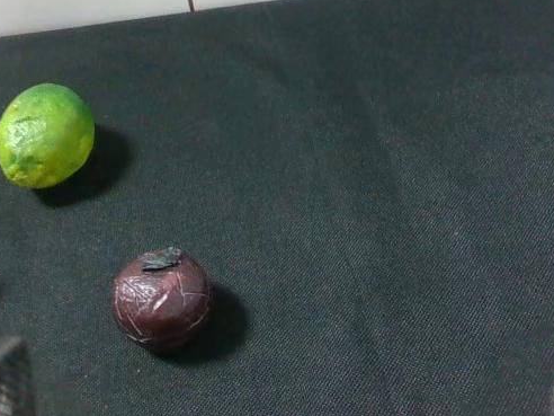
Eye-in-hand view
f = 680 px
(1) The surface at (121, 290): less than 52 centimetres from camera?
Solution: yep
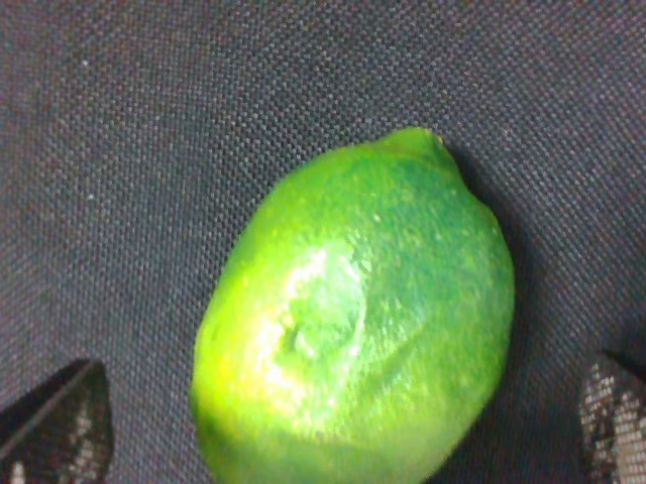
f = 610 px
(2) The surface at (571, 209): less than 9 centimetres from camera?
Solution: nope
